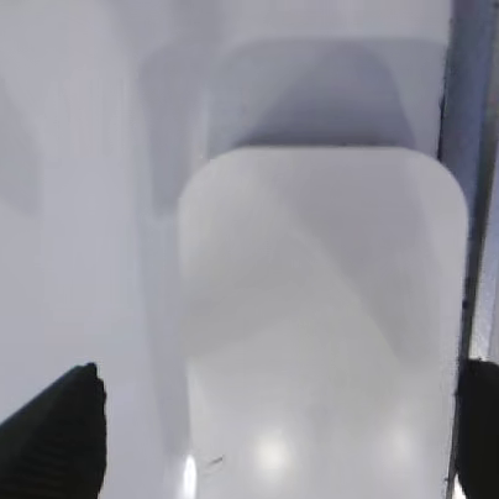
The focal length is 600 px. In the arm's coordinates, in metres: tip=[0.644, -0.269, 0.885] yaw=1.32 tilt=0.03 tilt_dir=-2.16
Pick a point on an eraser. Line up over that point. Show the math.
Eraser: at (319, 371)
Spot straight below the gripper: (280, 316)
Gap right in the image ≈ 0.010 m
Gap up in the image ≈ -0.016 m
Image right, in the arm's axes = (cos(yaw), sin(yaw)) = (cos(1.32), sin(1.32)) = (0.248, 0.969)
Image up, in the arm's axes = (-sin(yaw), cos(yaw)) = (-0.969, 0.248)
Move = gap right × image right + gap up × image up = 0.010 × (0.248, 0.969) + (-0.016) × (-0.969, 0.248) = (0.018, 0.006) m
Goal = tip + move = (0.644, -0.269) + (0.018, 0.006) = (0.662, -0.263) m
Distance to move = √(0.018² + 0.006²) = 0.019 m
Already lined up (within 0.02 m)? 0.019 < 0.02, so yes
